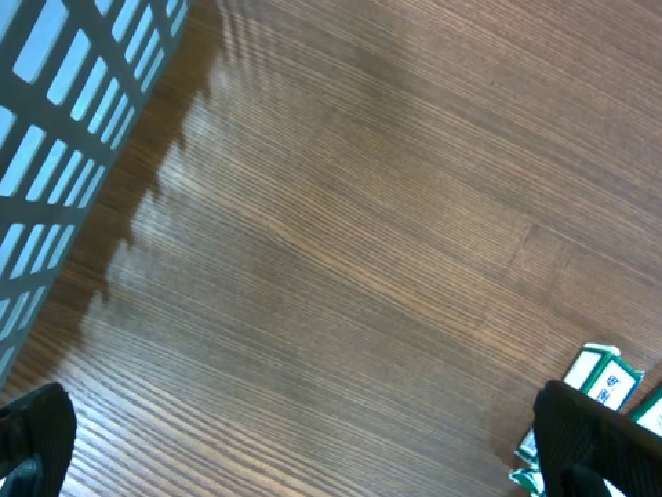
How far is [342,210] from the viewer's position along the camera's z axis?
0.312 metres

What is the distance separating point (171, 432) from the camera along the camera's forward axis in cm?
29.2

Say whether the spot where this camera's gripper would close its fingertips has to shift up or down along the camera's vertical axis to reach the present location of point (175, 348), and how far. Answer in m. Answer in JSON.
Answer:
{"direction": "down", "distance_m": 0.033}

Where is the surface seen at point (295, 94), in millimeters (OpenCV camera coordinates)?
(-25, -106, 309)

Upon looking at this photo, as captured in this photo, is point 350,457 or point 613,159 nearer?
point 350,457

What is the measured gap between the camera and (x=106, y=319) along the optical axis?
0.288 metres

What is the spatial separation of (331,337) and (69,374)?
175 mm

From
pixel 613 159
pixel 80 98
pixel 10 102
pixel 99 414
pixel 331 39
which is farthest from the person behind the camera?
pixel 613 159

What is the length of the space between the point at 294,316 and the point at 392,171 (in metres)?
0.122

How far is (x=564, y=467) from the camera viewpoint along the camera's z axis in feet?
0.276

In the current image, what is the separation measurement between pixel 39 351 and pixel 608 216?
0.411 metres

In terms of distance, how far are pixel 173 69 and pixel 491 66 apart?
22.6 cm

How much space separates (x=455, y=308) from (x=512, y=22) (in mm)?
213

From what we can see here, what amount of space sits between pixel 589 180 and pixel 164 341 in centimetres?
32.5

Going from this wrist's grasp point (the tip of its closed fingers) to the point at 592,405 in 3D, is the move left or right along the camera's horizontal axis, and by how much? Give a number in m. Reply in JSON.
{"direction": "right", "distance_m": 0.053}

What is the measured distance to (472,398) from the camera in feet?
1.058

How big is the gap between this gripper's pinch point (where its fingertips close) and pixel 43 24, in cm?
13.1

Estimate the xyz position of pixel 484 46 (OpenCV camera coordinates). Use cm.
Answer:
(11.1, -14.7, 32.9)

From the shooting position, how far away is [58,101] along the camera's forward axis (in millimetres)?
157

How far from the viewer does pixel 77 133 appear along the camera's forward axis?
0.187m

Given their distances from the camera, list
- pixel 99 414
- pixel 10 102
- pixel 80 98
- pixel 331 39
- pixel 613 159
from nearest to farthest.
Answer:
pixel 10 102
pixel 80 98
pixel 99 414
pixel 331 39
pixel 613 159

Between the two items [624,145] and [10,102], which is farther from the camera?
[624,145]

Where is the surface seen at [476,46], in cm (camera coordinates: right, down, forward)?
(10.5, -14.6, 32.9)

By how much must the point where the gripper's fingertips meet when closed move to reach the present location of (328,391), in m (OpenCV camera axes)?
(0.004, 0.064, 0.213)

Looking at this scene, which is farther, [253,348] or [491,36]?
[491,36]

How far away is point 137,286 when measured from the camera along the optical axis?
0.955ft

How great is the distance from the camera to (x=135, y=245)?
292 millimetres
